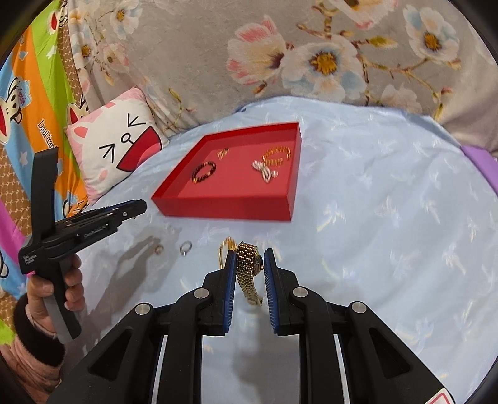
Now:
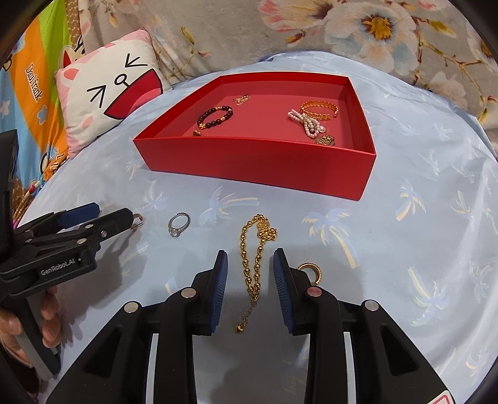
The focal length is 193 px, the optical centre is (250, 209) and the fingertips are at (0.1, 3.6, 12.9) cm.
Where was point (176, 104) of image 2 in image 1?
[175, 167]
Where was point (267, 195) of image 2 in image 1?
[236, 225]
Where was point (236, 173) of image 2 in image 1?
[218, 214]
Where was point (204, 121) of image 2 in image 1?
[196, 176]
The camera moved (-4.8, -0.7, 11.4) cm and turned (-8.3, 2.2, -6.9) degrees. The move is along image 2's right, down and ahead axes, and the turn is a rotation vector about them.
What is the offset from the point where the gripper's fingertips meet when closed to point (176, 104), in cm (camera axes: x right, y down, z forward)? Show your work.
Match in image 1: (175, 167)
Lens distortion: too large to triangulate
Depth by eye ≈ 23.2 cm
Right of the camera ≈ -10.6 cm
Down from the camera ≈ -14.9 cm
Offset = (right, down, depth) - fingertips = (-10.6, -14.9, 23.2) - (0.1, 3.6, 12.9) = (-10.7, -18.5, 10.3) cm
Would closing now pinch that exact spot? no
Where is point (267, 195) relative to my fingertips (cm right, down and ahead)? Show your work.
Match in image 1: (236, 225)
Lens distortion: small
Without the rotation = (236, 225) rotated by (8.3, -2.2, 6.9) degrees = (228, 195)
Shift in x = 228 - 267 = -39 px
Pixels from centre = 228 - 250 = -22 px
Depth = (focal length × move right - pixels from centre × move ahead) / shift = (193 × (-4.8) - (-22) × 11.4) / (-39) = (-926.4 - (-250.8)) / (-39) = -675.6 / (-39) = 17.3 cm
Right of the camera = (x - centre x) × depth / focal length = (267 - 250) × 17.3 / 193 = 1.5 cm
Down from the camera = (y - centre y) × depth / focal length = (195 - 209) × 17.3 / 193 = -1.3 cm
Offset = (right, down, depth) - fingertips = (1.5, -1.3, 17.3) - (0.1, 3.6, 12.9) = (1.4, -4.9, 4.4) cm
Would closing now pinch that exact spot? no
